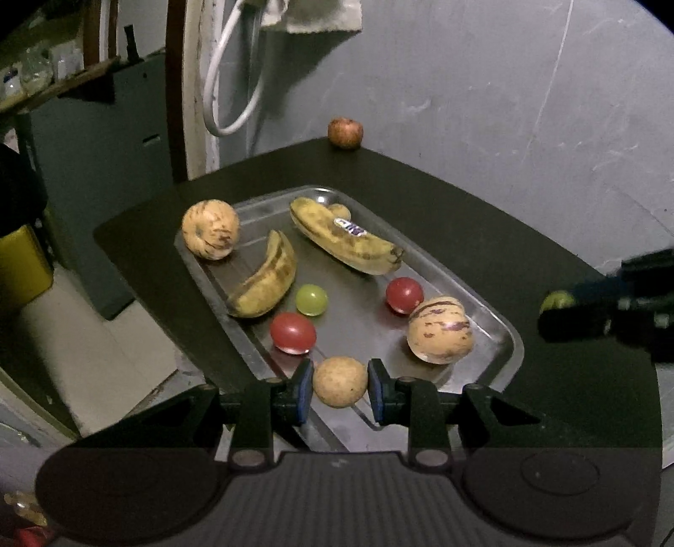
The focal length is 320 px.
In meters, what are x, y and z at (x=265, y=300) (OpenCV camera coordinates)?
(-0.055, 0.006, 0.219)

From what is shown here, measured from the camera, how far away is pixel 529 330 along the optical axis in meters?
0.28

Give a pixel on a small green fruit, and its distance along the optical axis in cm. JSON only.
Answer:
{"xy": [311, 300], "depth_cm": 23.6}

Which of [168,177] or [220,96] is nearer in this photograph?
[220,96]

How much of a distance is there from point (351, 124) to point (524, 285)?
0.38m

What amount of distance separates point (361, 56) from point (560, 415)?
60.4cm

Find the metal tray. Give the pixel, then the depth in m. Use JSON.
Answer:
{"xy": [504, 326], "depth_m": 0.256}

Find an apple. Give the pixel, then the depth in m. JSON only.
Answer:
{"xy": [346, 133], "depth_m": 0.491}

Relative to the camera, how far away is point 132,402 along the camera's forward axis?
80.3 cm

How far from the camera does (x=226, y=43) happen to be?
37.8cm

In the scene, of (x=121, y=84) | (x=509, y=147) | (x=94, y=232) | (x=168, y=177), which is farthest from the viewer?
(x=168, y=177)

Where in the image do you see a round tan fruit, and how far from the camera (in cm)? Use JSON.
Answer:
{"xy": [339, 381], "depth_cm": 14.0}

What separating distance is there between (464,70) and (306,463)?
53.6cm

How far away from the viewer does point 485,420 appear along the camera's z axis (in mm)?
74

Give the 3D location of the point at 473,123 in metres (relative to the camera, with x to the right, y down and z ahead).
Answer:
(0.212, -0.273, 0.419)

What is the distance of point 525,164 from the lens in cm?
40.7

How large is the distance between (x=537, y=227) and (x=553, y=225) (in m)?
0.03

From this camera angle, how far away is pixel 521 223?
1.473 ft

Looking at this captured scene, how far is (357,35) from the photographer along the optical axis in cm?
42.1

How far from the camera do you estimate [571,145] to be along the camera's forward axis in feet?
1.12

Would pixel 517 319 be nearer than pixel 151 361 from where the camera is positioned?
Yes
